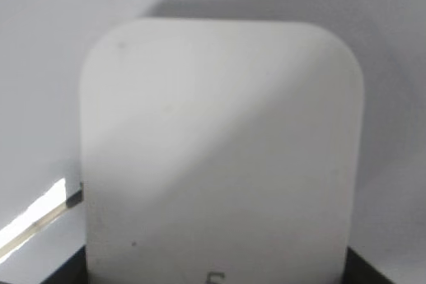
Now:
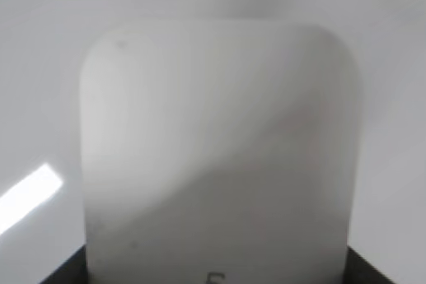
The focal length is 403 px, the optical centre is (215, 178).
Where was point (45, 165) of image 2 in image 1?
hidden
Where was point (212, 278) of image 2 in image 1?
moved
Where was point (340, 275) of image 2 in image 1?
on the gripper
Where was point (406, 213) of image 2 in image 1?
out of view
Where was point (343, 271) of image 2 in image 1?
on the gripper
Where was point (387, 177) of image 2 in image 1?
out of view
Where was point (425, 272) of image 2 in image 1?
out of view
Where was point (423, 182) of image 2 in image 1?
out of view
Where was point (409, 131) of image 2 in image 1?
out of view
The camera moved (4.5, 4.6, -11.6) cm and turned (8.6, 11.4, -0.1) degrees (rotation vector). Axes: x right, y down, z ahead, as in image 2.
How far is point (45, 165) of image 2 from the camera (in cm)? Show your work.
In image 1: hidden, so can't triangulate
Depth by eye ≈ 25.4 cm
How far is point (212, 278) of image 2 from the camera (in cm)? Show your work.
In image 1: it moved, so can't triangulate
Depth by eye ≈ 9.1 cm
